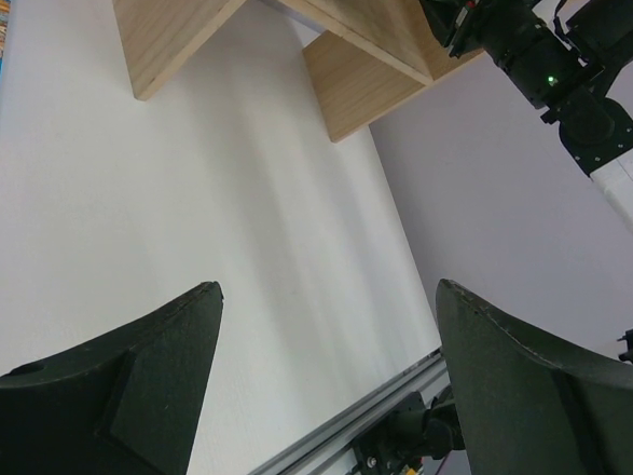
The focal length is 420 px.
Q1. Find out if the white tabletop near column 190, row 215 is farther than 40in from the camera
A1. nope

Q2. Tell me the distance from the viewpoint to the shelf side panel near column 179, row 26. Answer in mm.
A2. I'd estimate 432mm.

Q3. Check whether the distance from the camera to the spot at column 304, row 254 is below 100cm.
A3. yep

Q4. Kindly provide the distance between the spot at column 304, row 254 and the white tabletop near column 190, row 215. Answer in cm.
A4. Roughly 19cm in a straight line.

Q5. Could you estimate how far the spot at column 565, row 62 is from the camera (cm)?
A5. Approximately 39cm.

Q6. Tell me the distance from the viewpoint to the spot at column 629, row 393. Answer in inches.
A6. 2in from the camera.

